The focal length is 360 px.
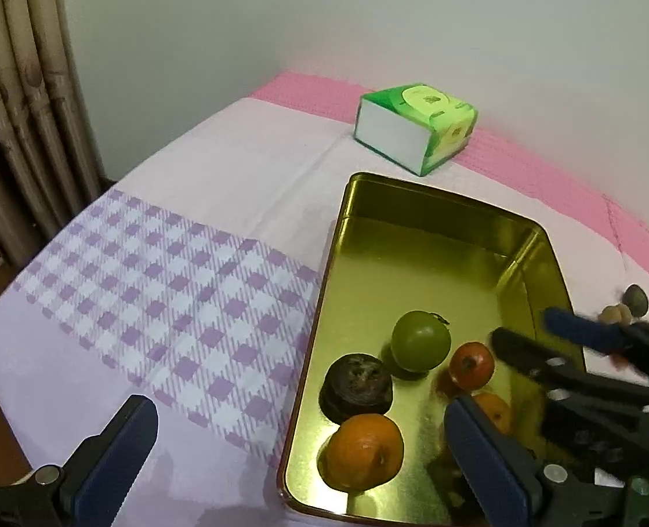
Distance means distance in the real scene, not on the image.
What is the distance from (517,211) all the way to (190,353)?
0.360 meters

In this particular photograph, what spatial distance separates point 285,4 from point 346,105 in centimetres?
22.3

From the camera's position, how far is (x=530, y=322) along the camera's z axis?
256 mm

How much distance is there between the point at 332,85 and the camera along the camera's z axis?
53.0 cm

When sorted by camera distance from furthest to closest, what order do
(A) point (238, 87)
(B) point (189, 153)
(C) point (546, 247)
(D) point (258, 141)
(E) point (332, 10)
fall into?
(A) point (238, 87)
(E) point (332, 10)
(D) point (258, 141)
(B) point (189, 153)
(C) point (546, 247)

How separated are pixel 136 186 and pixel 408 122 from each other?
28.1cm

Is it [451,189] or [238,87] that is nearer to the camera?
[451,189]

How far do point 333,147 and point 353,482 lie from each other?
1.109 feet

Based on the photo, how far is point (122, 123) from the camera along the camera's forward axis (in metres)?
0.800

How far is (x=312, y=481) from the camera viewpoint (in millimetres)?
165

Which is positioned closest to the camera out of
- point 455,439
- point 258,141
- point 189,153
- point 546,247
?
point 455,439

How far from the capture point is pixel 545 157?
1.557 ft

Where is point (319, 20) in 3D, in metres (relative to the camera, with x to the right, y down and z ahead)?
(-0.002, -0.394, 0.480)

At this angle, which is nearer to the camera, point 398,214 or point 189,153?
point 398,214

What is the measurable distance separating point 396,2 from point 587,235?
16.23 inches

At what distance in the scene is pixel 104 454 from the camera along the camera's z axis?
65mm

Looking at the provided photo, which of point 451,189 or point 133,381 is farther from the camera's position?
point 451,189

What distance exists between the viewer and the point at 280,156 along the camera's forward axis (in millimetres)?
365

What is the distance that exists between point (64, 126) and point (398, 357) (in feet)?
3.468

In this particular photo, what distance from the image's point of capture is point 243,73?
0.597m

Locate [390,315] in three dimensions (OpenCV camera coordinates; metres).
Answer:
(0.046, 0.035, 0.245)

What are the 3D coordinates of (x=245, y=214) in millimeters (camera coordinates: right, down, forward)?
(-66, -42, 297)

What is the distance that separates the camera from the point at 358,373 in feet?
0.607
